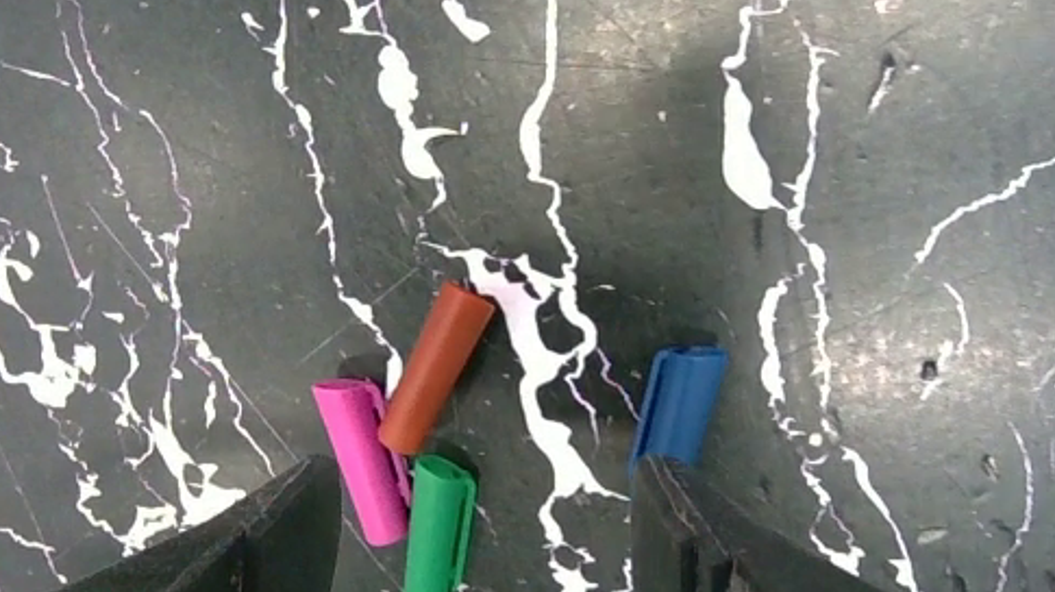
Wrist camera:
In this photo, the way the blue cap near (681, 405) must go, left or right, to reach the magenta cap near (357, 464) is left.
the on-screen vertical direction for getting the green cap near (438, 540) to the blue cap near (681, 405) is up
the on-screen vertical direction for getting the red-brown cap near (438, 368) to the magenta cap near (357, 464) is down
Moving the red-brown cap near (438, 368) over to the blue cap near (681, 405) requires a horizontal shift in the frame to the right.
